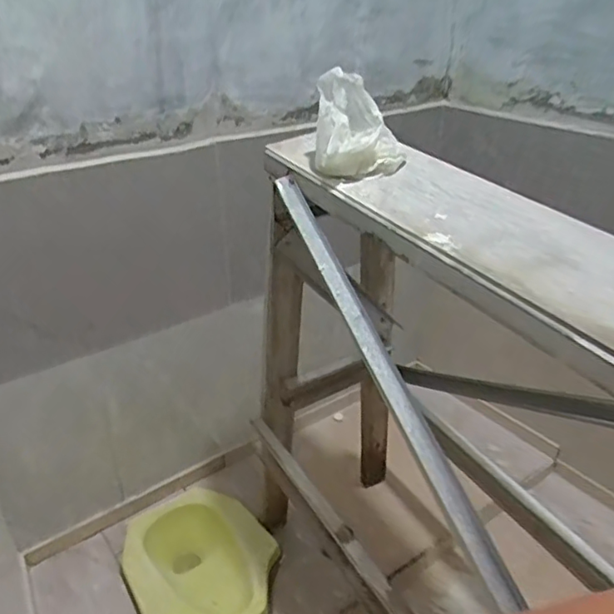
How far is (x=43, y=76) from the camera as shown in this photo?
1153 mm

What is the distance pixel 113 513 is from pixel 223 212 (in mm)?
893

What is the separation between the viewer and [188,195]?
1.50m

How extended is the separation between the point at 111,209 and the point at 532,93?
117.7 centimetres

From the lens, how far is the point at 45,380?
1.39m

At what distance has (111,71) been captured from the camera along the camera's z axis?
4.073 ft

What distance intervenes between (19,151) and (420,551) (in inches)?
55.14

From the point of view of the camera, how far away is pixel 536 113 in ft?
5.35

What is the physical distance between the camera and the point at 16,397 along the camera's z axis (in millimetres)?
1362

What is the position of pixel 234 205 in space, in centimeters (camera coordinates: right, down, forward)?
(-20.0, -27.8, 157.7)

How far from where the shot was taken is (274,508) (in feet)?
5.23

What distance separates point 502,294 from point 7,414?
1.20 m

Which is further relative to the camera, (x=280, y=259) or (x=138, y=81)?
(x=138, y=81)

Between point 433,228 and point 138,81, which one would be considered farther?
point 138,81

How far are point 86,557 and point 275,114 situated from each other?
1.29 m

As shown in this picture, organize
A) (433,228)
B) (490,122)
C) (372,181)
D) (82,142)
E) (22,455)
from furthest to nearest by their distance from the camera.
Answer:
1. (490,122)
2. (22,455)
3. (82,142)
4. (372,181)
5. (433,228)

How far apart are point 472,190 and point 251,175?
0.81m

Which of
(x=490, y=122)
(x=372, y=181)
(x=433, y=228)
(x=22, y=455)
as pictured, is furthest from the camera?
(x=490, y=122)

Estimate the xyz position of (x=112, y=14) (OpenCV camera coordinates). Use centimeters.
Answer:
(-40.7, -61.3, 120.4)

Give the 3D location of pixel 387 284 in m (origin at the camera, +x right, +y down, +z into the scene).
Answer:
(0.179, -0.051, 1.277)

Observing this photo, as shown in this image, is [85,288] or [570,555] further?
[85,288]

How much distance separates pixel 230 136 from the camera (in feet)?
4.79

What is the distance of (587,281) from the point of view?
0.66 meters
